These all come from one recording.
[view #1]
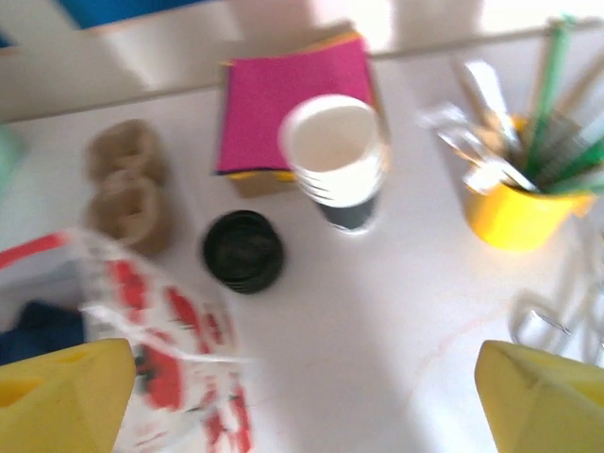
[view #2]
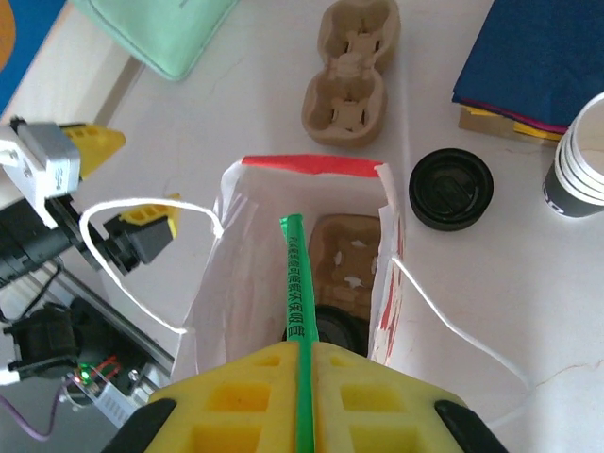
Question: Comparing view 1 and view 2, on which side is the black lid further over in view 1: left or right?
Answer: Left.

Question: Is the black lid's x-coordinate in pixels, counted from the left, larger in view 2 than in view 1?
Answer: Yes.

